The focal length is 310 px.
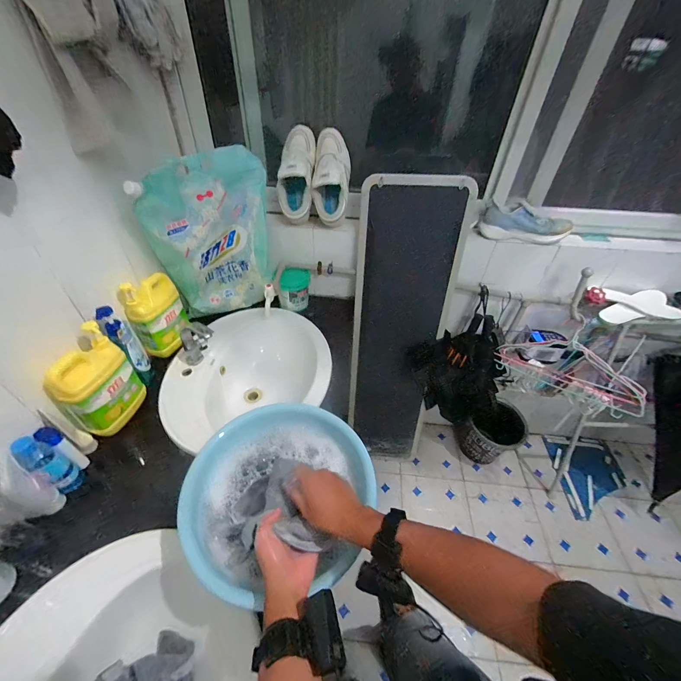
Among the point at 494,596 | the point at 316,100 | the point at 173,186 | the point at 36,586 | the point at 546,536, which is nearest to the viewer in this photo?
the point at 494,596

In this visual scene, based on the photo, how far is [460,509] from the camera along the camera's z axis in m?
1.345

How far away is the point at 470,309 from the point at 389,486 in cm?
89.8

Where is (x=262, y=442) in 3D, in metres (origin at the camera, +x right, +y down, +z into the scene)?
(-0.167, 0.219, 0.658)

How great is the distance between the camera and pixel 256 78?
903mm

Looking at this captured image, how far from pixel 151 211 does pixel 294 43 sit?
0.644 metres

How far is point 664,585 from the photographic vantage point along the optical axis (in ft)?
3.732

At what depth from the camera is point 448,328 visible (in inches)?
46.89

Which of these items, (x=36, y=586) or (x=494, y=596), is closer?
(x=494, y=596)

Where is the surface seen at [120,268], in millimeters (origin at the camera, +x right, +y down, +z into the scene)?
(-563, -184, 786)

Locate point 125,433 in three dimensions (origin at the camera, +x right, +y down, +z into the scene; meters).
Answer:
(-0.537, 0.232, 0.769)

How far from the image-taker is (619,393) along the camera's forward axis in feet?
3.000

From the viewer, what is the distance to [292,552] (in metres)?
0.442

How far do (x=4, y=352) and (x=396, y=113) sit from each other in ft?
3.869

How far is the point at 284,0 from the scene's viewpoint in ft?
2.665

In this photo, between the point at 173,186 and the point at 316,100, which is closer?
the point at 173,186

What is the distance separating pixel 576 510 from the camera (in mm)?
1358

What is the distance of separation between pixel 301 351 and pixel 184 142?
742 mm

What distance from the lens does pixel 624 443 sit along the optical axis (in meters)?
1.490

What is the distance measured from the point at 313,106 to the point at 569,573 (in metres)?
1.940

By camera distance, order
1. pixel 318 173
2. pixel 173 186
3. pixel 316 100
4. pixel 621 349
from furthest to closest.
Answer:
pixel 621 349, pixel 316 100, pixel 318 173, pixel 173 186

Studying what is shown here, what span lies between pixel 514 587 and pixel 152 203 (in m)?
0.996

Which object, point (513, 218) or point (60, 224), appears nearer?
point (60, 224)
